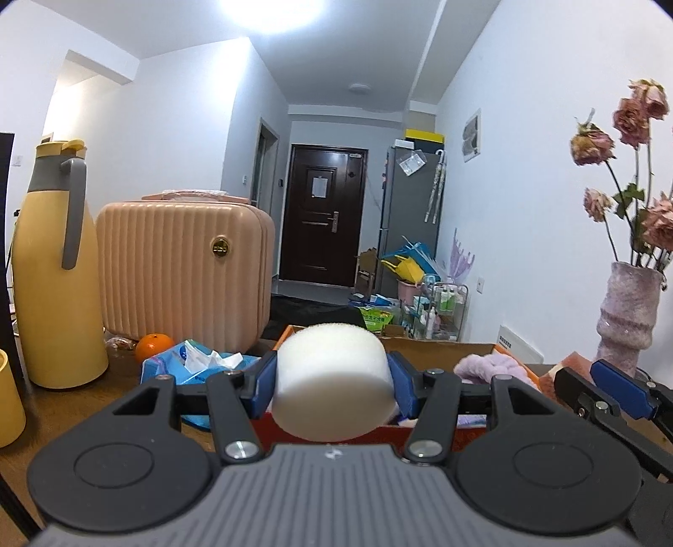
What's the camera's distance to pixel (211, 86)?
~2.35 m.
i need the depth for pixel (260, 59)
~2.71 m.
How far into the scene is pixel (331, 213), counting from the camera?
~4.66 m.
